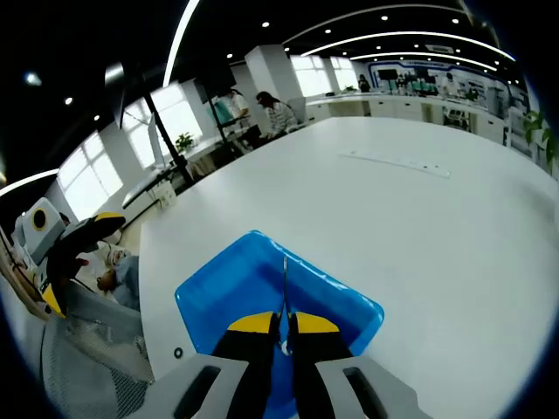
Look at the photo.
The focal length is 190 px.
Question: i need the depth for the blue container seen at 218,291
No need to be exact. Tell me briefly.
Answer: The blue container seen at 218,291 is at a depth of 20cm.

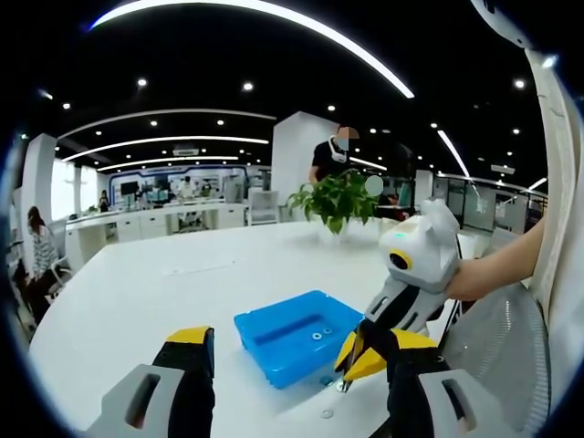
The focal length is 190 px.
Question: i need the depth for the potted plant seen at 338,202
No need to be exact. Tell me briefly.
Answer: The potted plant seen at 338,202 is at a depth of 72cm.

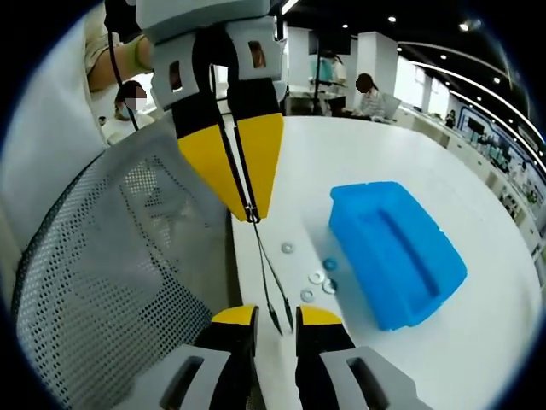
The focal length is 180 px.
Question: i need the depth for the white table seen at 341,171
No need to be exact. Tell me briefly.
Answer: The white table seen at 341,171 is at a depth of 33cm.

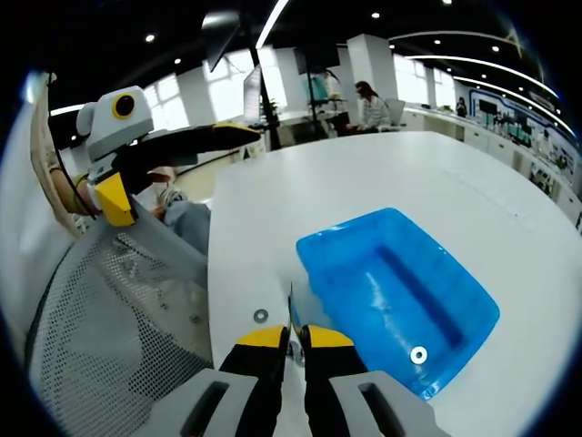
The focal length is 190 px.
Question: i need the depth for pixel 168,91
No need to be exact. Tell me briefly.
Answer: Pixel 168,91 is at a depth of 252cm.

